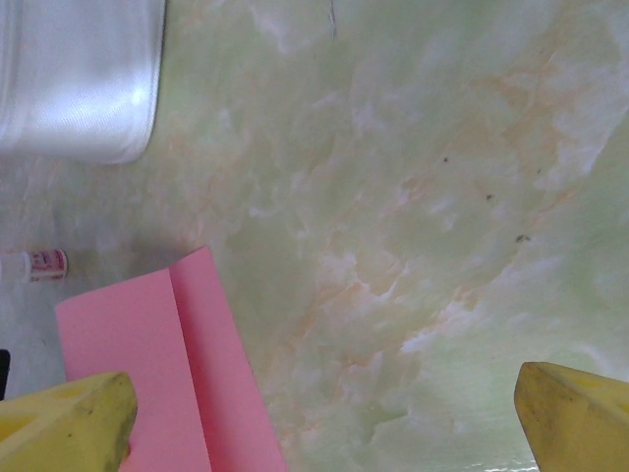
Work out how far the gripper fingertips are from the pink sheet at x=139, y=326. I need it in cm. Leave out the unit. 16.3
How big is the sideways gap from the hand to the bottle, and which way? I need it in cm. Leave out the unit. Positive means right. -25.6
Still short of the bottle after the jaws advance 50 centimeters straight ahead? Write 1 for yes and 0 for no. 0
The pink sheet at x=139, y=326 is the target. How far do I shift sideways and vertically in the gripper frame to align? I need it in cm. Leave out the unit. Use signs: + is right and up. [-10.4, -6.6]
